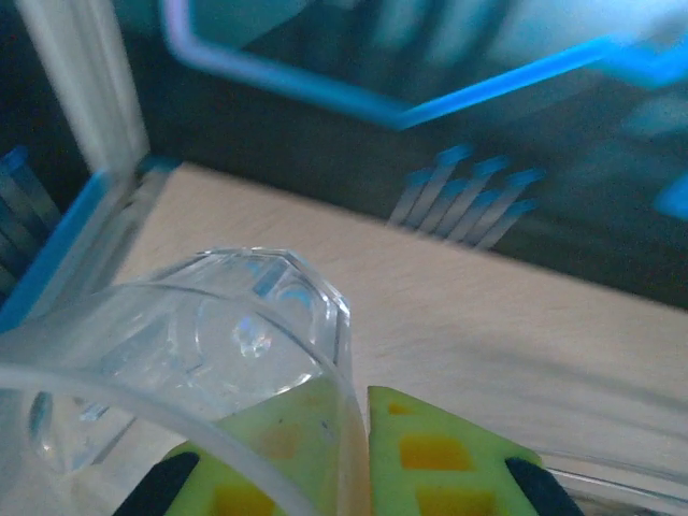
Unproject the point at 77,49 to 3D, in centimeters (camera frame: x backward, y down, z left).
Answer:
(-34.3, -17.2, 22.1)

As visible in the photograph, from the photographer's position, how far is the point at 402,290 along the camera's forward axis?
1.490 feet

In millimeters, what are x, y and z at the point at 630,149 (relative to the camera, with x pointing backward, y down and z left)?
(-356, -92, -247)

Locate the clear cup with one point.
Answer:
(216, 344)

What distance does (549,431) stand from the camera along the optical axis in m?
0.41

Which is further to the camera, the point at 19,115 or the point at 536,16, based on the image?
the point at 19,115

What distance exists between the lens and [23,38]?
1.015 feet

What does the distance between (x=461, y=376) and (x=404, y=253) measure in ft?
0.48

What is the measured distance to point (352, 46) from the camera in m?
0.33

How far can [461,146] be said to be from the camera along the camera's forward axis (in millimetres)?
387

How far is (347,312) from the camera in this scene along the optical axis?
0.43 metres

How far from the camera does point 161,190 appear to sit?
458 millimetres

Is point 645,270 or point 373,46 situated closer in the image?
point 373,46

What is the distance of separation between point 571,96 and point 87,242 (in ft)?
1.54

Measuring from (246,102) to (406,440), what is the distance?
14.99 inches

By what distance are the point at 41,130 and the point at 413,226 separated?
0.37 m

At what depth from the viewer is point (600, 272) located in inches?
19.64
